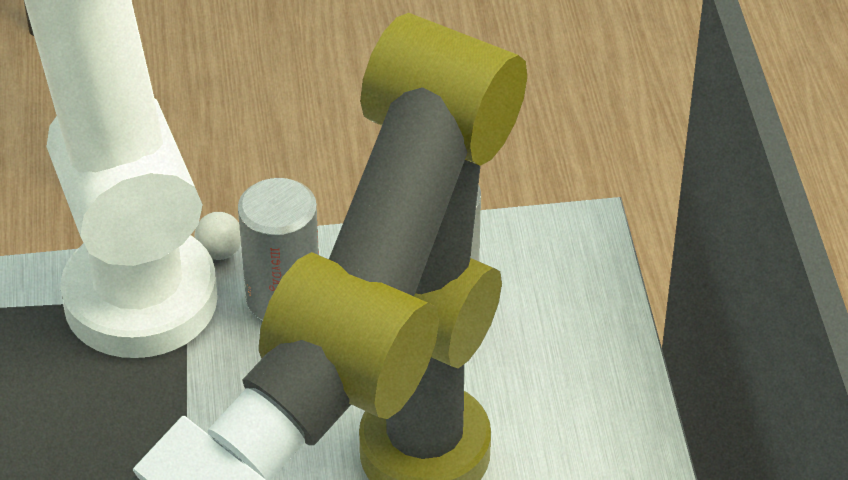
- camera range to the ball at (219, 235) (meters): 1.96
- the can at (274, 235) depth (from camera) (meters): 1.85
- straight-line distance the can at (274, 235) to the point at (591, 315) (meters): 0.29
- Euclidean distance the point at (145, 21) to the ball at (219, 235) (meters): 1.42
- depth reading for the point at (109, 18) (meters): 1.67
